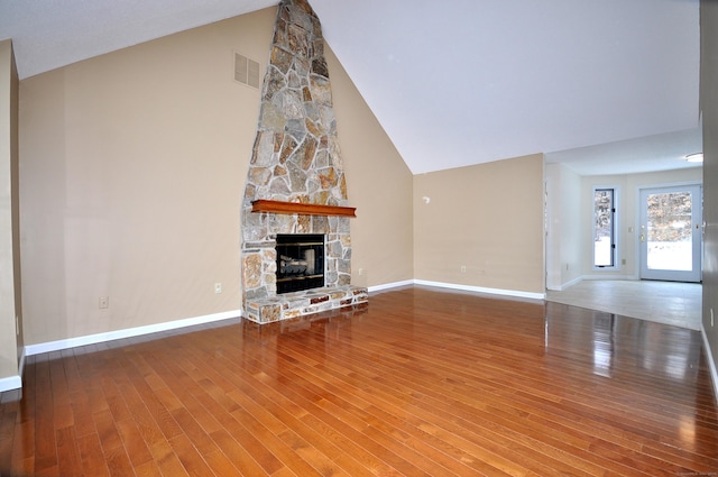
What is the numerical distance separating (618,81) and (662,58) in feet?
1.35

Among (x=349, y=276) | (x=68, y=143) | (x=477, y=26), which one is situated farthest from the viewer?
(x=349, y=276)

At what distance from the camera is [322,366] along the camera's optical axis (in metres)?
2.87

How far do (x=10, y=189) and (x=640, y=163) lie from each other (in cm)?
863

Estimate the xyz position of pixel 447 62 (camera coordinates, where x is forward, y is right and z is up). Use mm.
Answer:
(4586, 1159, 2319)

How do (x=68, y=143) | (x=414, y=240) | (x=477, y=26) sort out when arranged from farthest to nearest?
(x=414, y=240) → (x=477, y=26) → (x=68, y=143)

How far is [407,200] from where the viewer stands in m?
7.10

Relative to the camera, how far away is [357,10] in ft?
15.4

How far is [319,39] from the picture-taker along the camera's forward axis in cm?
535

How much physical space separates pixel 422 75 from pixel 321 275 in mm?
3300

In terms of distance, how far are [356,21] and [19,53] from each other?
374 cm

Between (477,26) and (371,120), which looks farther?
(371,120)

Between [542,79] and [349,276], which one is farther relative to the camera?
[349,276]

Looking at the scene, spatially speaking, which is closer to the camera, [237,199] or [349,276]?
[237,199]

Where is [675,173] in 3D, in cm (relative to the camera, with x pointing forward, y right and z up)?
(723, 657, 135)

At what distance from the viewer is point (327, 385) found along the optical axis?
8.25 feet

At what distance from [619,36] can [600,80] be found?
1.82 ft

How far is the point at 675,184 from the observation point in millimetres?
7250

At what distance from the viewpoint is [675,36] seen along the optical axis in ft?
10.7

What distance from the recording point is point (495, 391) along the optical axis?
241 centimetres

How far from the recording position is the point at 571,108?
14.5 feet

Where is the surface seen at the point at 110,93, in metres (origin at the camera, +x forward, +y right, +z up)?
(3.49, -2.49, 1.45)

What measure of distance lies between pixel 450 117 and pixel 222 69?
332cm
